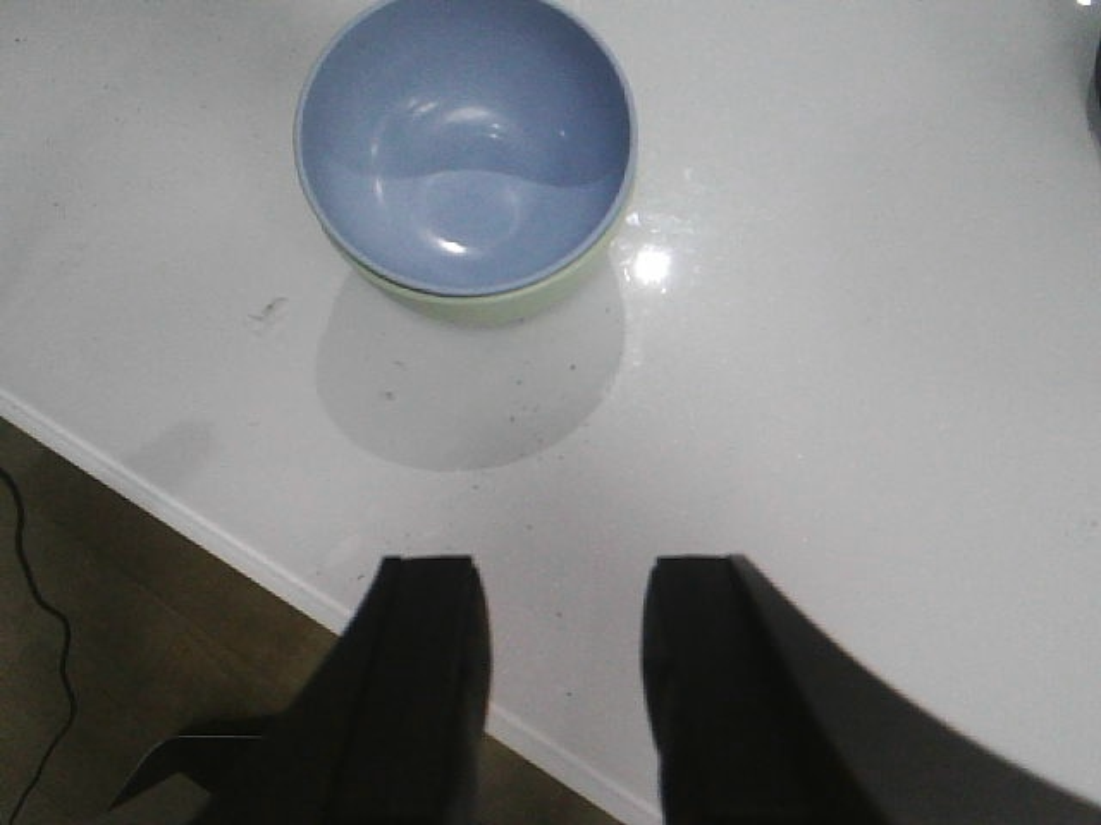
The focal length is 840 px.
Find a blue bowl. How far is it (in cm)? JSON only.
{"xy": [465, 128], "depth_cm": 39.4}
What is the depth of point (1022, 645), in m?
0.318
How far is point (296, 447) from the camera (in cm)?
36.5
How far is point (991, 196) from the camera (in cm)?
40.2
